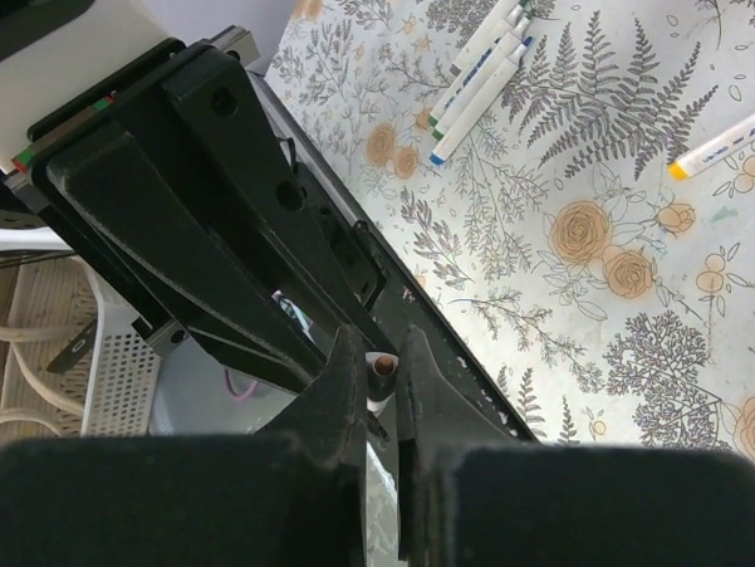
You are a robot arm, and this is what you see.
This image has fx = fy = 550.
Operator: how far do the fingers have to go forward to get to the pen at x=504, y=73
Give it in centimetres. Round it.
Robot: 27 cm ahead.
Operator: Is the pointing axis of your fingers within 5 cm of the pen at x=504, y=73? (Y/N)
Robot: N
